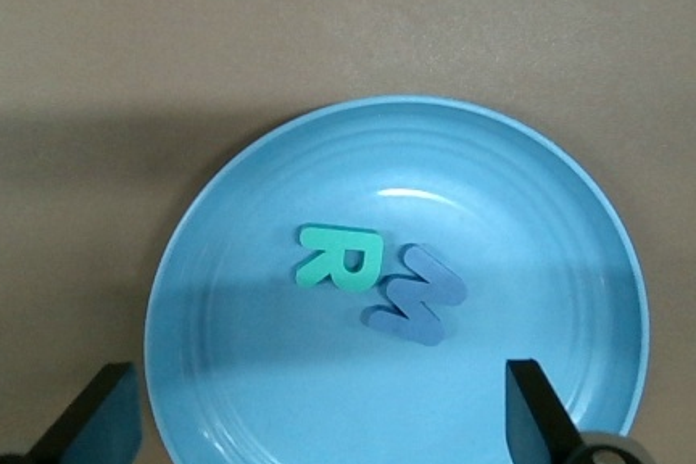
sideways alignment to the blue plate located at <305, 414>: 1.3 centimetres left
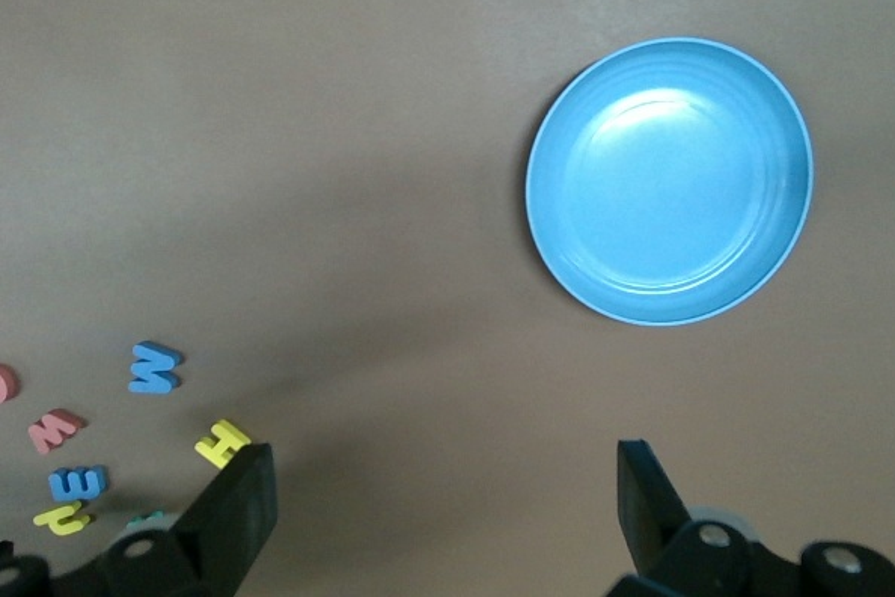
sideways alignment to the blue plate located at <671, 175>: 14.5 centimetres right
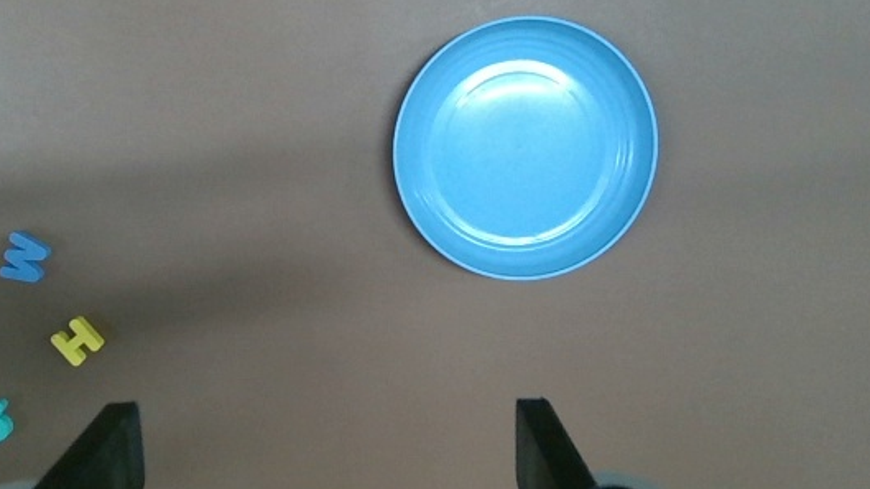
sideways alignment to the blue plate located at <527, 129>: 13.3 centimetres right
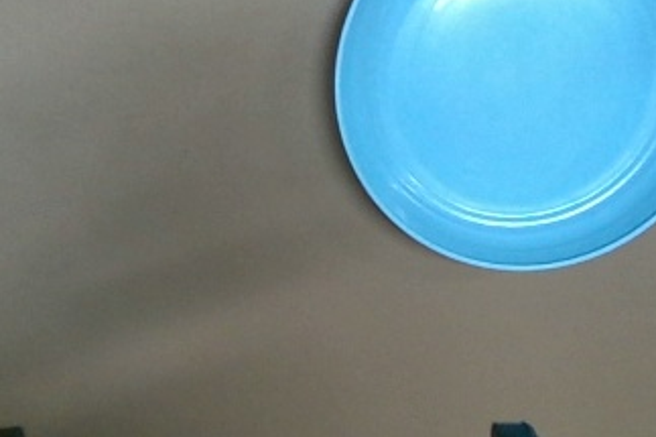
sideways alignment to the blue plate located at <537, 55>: 12.9 centimetres right
